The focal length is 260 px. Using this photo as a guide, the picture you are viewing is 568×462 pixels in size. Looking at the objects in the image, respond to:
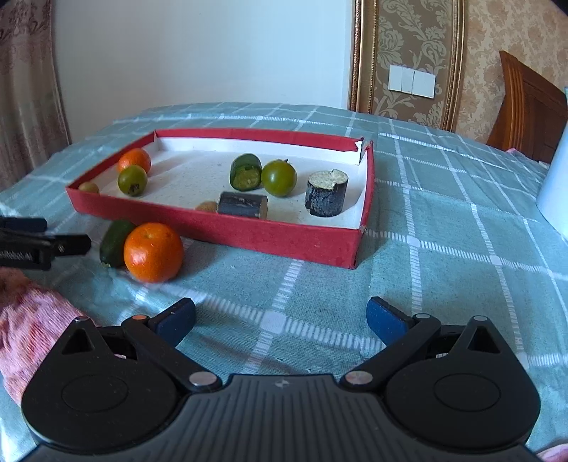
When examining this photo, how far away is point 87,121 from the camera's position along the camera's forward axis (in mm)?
864

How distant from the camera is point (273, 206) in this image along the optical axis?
0.24 m

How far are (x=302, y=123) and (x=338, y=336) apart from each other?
16.99 inches

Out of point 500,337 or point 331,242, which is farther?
point 331,242

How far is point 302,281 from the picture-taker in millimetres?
175

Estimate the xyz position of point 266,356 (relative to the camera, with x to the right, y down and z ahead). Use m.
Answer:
(-0.008, 0.065, 0.134)

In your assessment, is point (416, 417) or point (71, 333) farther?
point (71, 333)

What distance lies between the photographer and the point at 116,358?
0.06 meters

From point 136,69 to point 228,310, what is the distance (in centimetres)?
105.3

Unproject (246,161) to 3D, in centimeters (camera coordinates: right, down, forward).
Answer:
(-3.5, -7.5, 25.3)

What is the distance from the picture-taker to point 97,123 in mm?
878

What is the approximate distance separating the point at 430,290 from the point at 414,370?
0.13 m

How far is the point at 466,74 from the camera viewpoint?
66.8cm

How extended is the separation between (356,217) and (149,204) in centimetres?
17.2

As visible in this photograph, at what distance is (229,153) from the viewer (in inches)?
13.45

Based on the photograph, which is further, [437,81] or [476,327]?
[437,81]

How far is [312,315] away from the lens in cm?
15.5

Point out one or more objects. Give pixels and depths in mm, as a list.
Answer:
- avocado (116,242): 172 mm
